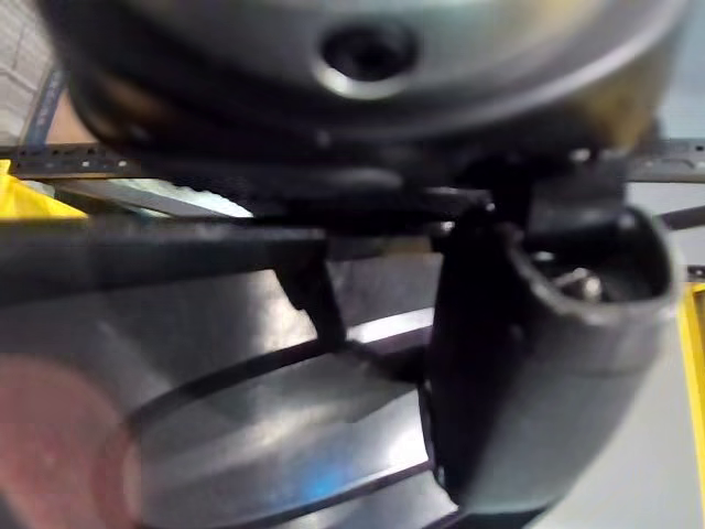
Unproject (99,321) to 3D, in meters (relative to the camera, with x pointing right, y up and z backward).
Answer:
(-0.050, -0.007, -0.062)

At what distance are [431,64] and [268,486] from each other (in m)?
0.09

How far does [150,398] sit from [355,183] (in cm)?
6.0

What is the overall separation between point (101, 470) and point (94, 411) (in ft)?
0.04

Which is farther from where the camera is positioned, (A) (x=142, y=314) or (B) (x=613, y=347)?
(A) (x=142, y=314)

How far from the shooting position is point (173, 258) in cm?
6.3

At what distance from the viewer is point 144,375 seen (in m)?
0.07

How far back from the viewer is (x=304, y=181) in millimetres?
61

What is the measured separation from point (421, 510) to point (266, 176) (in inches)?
4.10

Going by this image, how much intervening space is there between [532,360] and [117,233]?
2.95 inches

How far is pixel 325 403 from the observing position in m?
0.08

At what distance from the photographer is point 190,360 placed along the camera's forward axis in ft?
0.23

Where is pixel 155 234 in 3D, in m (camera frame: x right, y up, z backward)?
(-0.040, 0.009, -0.063)

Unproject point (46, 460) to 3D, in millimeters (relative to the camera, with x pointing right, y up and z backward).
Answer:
(-62, -34, -62)

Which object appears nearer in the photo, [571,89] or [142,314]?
[571,89]

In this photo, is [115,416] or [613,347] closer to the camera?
[613,347]

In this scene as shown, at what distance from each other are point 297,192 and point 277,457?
61 mm

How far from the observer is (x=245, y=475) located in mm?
75

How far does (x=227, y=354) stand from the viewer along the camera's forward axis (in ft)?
0.23

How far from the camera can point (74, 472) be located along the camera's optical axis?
65mm

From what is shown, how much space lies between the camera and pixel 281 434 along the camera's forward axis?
7.8 centimetres
